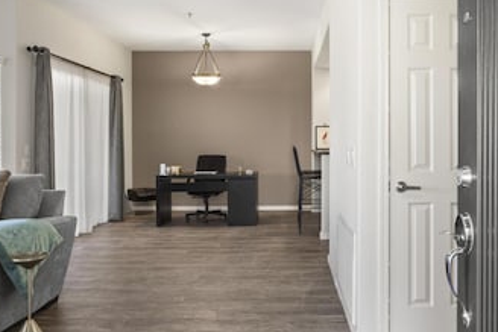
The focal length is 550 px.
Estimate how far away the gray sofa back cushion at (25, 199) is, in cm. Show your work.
Edge pixels: (22, 174), (22, 218)
Physical size ≈ 29.7 cm
Size in pixels = 218 − 174 = 44 px
Distance from the camera = focal length × physical size ÷ size in pixels = 550 × 29.7 ÷ 44 = 371.2 cm
